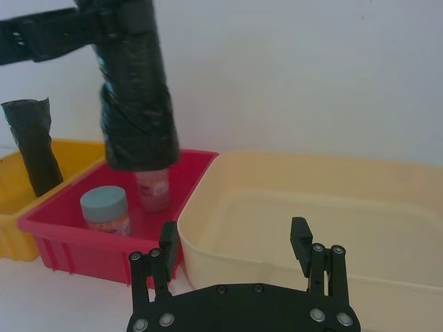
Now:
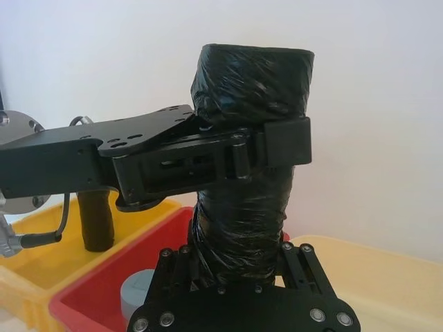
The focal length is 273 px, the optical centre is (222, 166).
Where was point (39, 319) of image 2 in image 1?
[8, 244]
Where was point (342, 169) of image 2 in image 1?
[257, 92]
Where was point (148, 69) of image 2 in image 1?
hidden
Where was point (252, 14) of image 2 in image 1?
out of view
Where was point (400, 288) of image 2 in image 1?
[304, 176]
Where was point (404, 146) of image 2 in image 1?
[300, 67]
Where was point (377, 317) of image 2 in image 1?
[290, 200]
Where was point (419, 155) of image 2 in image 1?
[311, 73]
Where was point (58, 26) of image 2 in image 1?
out of view
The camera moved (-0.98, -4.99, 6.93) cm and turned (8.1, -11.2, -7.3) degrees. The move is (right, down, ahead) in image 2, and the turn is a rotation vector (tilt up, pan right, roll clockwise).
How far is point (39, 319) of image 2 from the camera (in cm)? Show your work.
Match in image 1: (8, 244)
Lens distortion: small
Corrected for the turn = (8, 244) rotated by (-8.1, 11.2, 7.3) degrees = (68, 252)
Disparity in y = 252 − 319 = -67 px
Pixels from centre = 252 − 166 = 86 px
Depth = (focal length × move down − pixels from centre × move ahead) / disparity = (273 × (-4.99) − 86 × 6.93) / (-67) = (-1362.27 − 595.98) / (-67) = -1958.25 / (-67) = 29.2 cm
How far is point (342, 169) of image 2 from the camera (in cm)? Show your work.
Match in image 1: (257, 92)
Lens distortion: small
Corrected for the turn = (257, 92) rotated by (-8.1, 11.2, 7.3) degrees = (319, 138)
Disparity in y = 138 − 169 = -31 px
Pixels from centre = 138 − 166 = -28 px
Depth = (focal length × move down − pixels from centre × move ahead) / disparity = (273 × (-4.99) − (-28) × 6.93) / (-31) = (-1362.27 − (-194.04)) / (-31) = -1168.23 / (-31) = 37.7 cm
